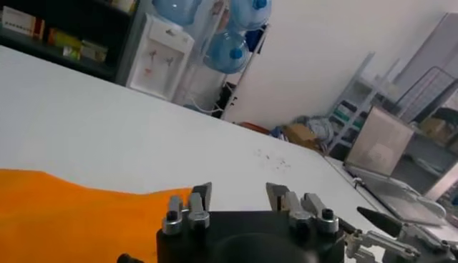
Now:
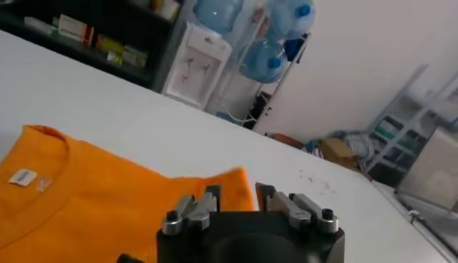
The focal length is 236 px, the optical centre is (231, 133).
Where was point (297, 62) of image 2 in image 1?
[258, 53]
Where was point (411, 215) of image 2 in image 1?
[355, 181]
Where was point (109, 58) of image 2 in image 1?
[65, 54]
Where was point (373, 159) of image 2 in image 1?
[333, 141]
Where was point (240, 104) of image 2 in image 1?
[206, 96]
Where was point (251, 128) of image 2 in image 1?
[219, 117]
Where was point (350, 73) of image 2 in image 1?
[308, 61]
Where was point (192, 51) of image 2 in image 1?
[154, 44]
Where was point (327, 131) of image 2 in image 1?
[290, 118]
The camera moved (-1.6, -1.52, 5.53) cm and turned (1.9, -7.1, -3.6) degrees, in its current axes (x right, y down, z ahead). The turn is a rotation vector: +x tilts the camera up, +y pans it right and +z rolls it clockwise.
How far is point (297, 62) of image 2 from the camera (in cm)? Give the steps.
In image 1: (258, 53)
Lens distortion: small
With the camera's turn undone = (258, 53) rotated by (-1.9, 7.1, 3.6) degrees = (293, 63)
Disparity in x = 293 - 297 = -4 px, too small to triangulate
Estimated depth ≈ 158.0 cm
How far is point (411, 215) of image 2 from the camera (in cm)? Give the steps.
In image 1: (355, 181)
Lens distortion: small
With the camera's turn undone = (355, 181) rotated by (-1.9, 7.1, 3.6) degrees = (392, 203)
Disparity in x = 392 - 411 = -19 px
Pixels from centre = 392 - 231 = 161 px
Depth = (focal length × move right - pixels from centre × move ahead) / disparity = (236 × (-1.6) - 161 × 5.53) / (-19) = (-377.6 - 890.33) / (-19) = -1267.93 / (-19) = 66.7 cm
